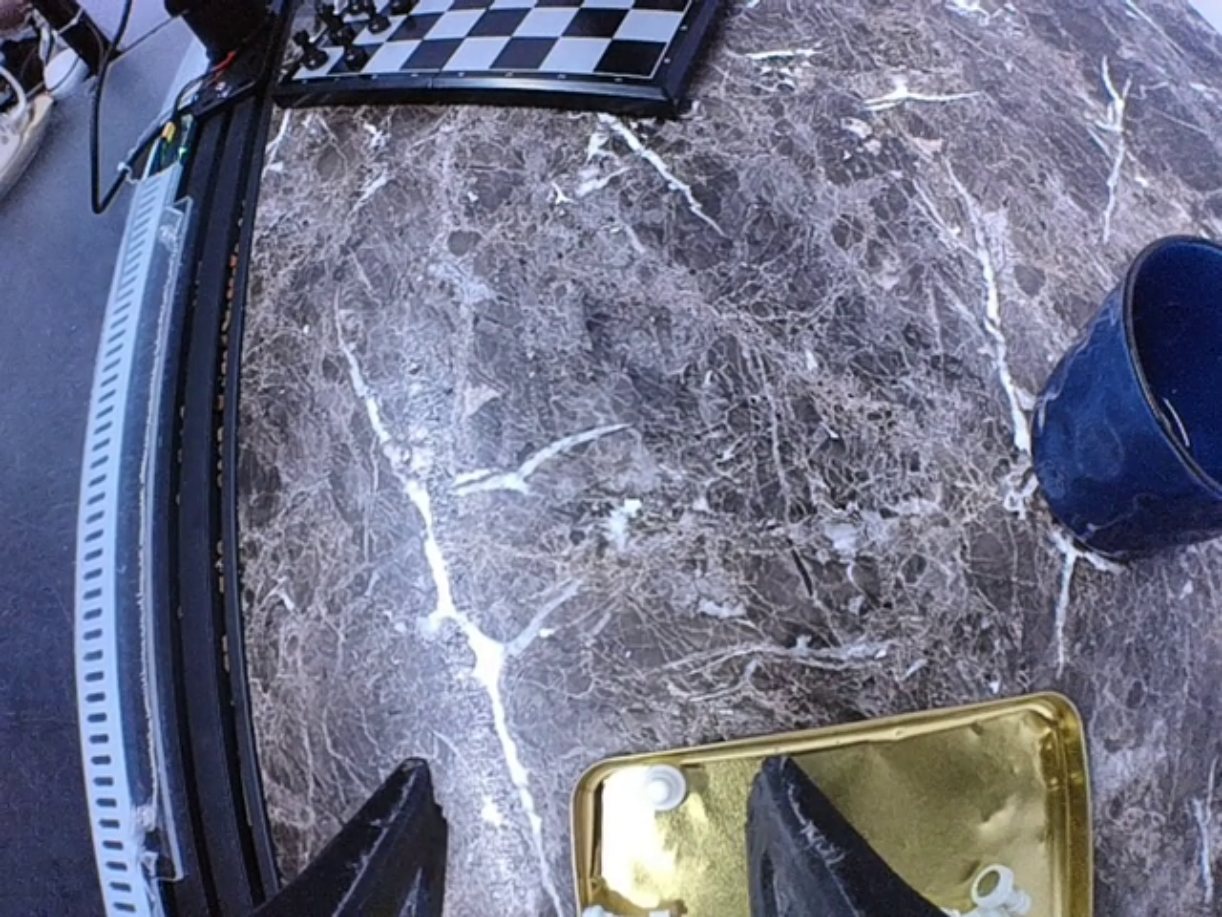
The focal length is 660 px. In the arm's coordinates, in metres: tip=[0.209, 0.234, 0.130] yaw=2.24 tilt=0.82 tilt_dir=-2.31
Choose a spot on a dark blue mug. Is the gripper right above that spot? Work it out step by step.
Dark blue mug: pixel (1127, 428)
Where the gripper would land: (661, 739)
Offset right in the picture ≈ 0.140 m
Offset up in the picture ≈ 0.071 m
Picture right, in the arm's axes = (cos(yaw), sin(yaw)) = (cos(2.24), sin(2.24)) = (-0.620, 0.784)
Picture up, in the arm's axes = (-sin(yaw), cos(yaw)) = (-0.784, -0.620)
Move = offset right × picture right + offset up × picture up = 0.140 × (-0.620, 0.784) + 0.071 × (-0.784, -0.620) = (-0.142, 0.066) m
New position = tip + move = (0.209, 0.234) + (-0.142, 0.066) = (0.067, 0.300) m
Distance to move = √((-0.142)² + 0.066²) = 0.157 m
Lined up (within 0.02 m)? 0.157 ≥ 0.02, so no
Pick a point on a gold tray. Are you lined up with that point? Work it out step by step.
Gold tray: pixel (961, 791)
Where the gripper would land: (661, 739)
Offset right in the picture ≈ 0.102 m
Offset up in the picture ≈ -0.027 m
Picture right, in the arm's axes = (cos(yaw), sin(yaw)) = (cos(2.24), sin(2.24)) = (-0.620, 0.784)
Picture up, in the arm's axes = (-sin(yaw), cos(yaw)) = (-0.784, -0.620)
Move = offset right × picture right + offset up × picture up = 0.102 × (-0.620, 0.784) + (-0.027) × (-0.784, -0.620) = (-0.042, 0.097) m
New position = tip + move = (0.209, 0.234) + (-0.042, 0.097) = (0.167, 0.331) m
Distance to move = √((-0.042)² + 0.097²) = 0.106 m
Lined up (within 0.02 m)? 0.106 ≥ 0.02, so no
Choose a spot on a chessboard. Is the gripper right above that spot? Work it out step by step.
Chessboard: pixel (613, 56)
Where the gripper would land: (661, 739)
Offset right in the picture ≈ -0.007 m
Offset up in the picture ≈ 0.319 m
Picture right, in the arm's axes = (cos(yaw), sin(yaw)) = (cos(2.24), sin(2.24)) = (-0.620, 0.784)
Picture up, in the arm's axes = (-sin(yaw), cos(yaw)) = (-0.784, -0.620)
Move = offset right × picture right + offset up × picture up = -0.007 × (-0.620, 0.784) + 0.319 × (-0.784, -0.620) = (-0.246, -0.203) m
New position = tip + move = (0.209, 0.234) + (-0.246, -0.203) = (-0.037, 0.031) m
Distance to move = √((-0.246)² + (-0.203)²) = 0.319 m
Lined up (within 0.02 m)? 0.319 ≥ 0.02, so no
